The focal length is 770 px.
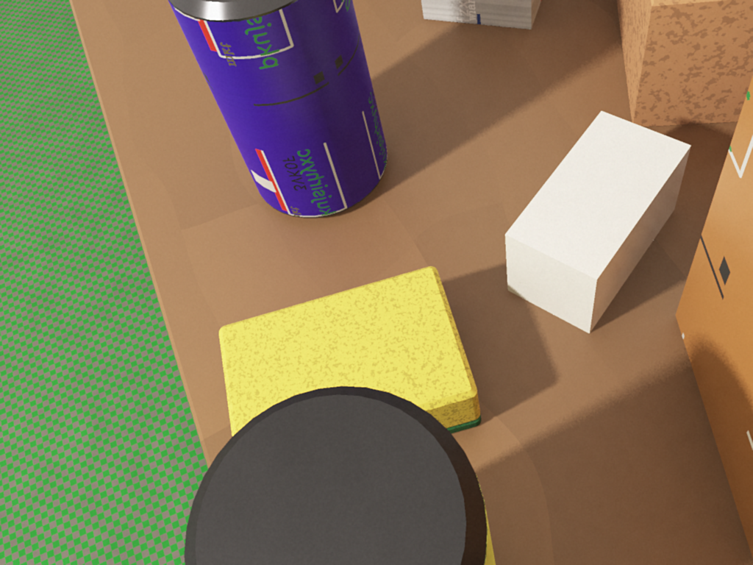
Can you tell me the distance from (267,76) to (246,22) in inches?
0.98

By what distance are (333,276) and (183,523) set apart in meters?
0.987

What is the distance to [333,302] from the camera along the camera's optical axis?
298mm

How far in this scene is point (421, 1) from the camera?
41.2 centimetres

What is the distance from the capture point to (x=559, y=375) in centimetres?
30.0

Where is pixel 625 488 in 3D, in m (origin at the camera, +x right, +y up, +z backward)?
(0.089, -0.073, -0.273)

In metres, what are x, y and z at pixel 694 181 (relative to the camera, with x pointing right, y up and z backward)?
(0.140, 0.044, -0.337)

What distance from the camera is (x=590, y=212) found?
0.288 meters

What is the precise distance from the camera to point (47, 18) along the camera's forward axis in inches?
78.05

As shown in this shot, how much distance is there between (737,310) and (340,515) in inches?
5.68

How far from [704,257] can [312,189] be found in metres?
0.164

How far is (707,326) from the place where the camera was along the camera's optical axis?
265mm

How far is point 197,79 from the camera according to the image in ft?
1.404

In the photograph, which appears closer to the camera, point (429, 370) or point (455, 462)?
point (455, 462)

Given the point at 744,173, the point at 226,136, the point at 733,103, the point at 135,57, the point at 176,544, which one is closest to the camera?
the point at 744,173

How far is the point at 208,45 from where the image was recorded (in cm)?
27.7

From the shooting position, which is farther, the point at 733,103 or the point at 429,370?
the point at 733,103
